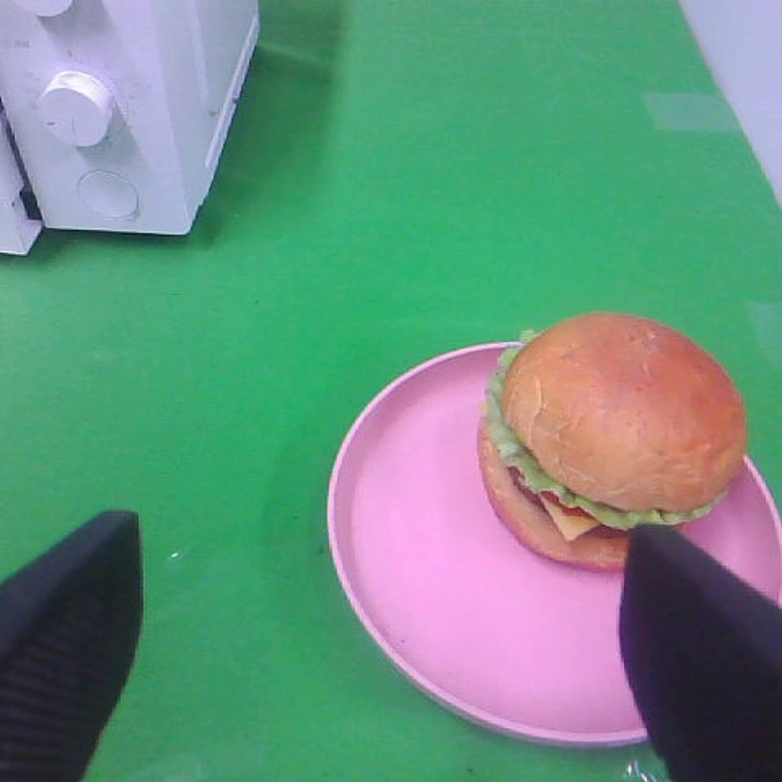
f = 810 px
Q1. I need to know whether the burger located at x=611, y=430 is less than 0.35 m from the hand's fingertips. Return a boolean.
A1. true

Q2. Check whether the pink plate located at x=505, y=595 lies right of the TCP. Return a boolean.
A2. true

